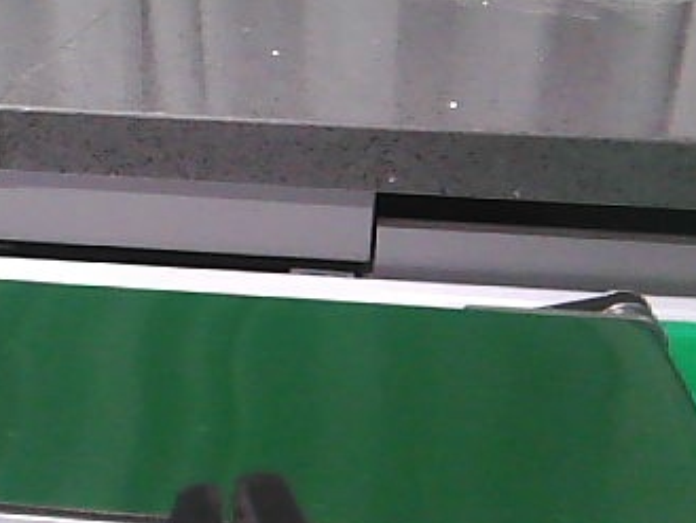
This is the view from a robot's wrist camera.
**is the camera less than 70 cm away from the spot at x=400, y=488**
yes

**Under 20 cm from the camera, the spot at x=282, y=384?**
no

**What depth does the camera see the spot at x=53, y=428 at? (in centimeters)**
approx. 33.7 cm

**What distance separates the spot at x=426, y=259 from the spot at x=502, y=390? (in centimeters)**
approx. 25.4 cm

**How far is the spot at x=502, y=390 from me, looking through this camera? (in centimeters)**
approx. 38.3 cm

**Estimate the camera's range to the spot at x=574, y=350. (in centimeters)**
approx. 41.5 cm

**Report the depth value at the spot at x=426, y=259. (in centimeters)**
approx. 63.2 cm

